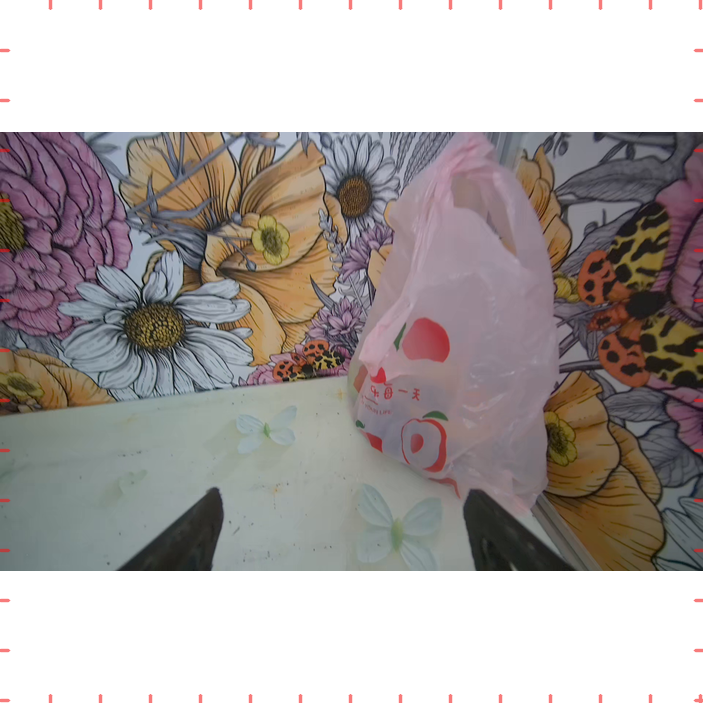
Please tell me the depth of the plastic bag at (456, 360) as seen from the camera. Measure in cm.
23.3
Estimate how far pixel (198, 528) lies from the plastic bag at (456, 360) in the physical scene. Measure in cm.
22.3
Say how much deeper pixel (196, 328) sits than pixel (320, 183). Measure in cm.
8.5
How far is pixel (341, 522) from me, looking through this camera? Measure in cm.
29.5
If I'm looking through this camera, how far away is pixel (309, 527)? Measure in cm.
29.1
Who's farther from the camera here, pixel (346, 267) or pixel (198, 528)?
pixel (346, 267)
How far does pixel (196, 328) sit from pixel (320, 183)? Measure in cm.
31.1
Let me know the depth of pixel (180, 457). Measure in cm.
37.2
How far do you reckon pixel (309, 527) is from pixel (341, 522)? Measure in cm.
3.7
